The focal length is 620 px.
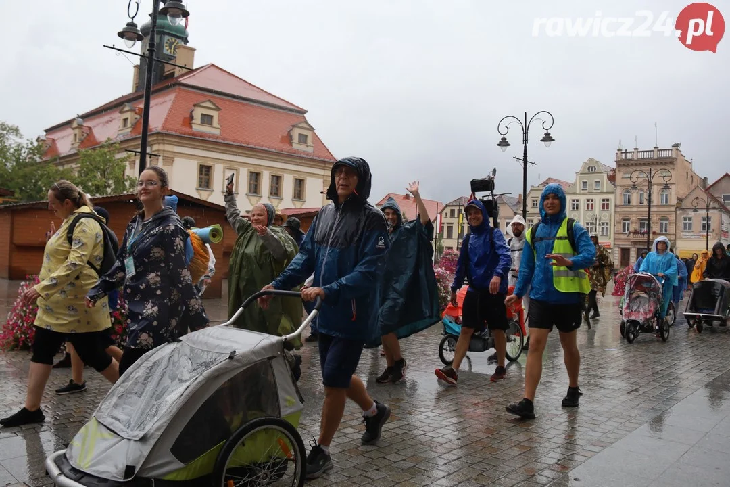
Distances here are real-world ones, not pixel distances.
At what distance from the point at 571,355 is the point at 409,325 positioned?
65.9 inches

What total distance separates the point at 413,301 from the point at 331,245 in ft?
8.73

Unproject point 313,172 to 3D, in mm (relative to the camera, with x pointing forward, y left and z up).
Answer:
(53406, 4378, 6059)

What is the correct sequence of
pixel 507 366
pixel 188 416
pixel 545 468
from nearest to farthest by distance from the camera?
pixel 188 416, pixel 545 468, pixel 507 366

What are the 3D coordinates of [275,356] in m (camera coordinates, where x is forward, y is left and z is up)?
(3.43, 0.49, -0.62)

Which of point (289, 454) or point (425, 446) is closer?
point (289, 454)

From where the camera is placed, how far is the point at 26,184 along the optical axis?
45.0 m

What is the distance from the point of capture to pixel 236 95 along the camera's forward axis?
5122 centimetres

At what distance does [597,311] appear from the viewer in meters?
14.8

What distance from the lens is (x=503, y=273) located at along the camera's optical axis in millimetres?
6582

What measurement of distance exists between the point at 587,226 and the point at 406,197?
22.6 meters

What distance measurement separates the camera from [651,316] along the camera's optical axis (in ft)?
34.9

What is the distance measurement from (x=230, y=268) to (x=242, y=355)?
11.2ft

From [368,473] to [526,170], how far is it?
17.1 meters

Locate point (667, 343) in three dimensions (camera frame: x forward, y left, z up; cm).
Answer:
(1064, -517, -172)

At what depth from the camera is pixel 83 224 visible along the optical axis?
4938 mm

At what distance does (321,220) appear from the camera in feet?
14.1

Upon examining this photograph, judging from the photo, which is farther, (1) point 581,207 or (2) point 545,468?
(1) point 581,207

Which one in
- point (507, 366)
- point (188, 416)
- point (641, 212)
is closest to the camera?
point (188, 416)

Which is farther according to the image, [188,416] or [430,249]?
[430,249]

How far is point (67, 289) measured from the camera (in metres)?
4.90

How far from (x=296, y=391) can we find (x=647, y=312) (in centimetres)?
881

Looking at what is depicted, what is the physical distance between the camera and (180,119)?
153 feet
